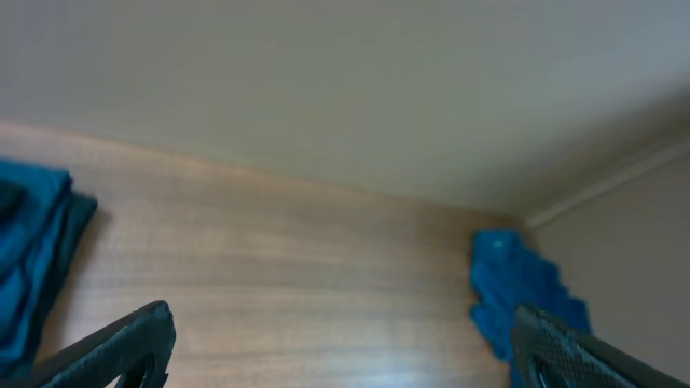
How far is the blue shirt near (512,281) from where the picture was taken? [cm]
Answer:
81.9 cm
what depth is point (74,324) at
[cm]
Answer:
40.8 cm
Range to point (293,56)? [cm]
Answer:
47.4 cm
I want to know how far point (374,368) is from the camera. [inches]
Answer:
21.9 in
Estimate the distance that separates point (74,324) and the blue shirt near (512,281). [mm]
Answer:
824 mm
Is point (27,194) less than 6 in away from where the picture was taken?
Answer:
no
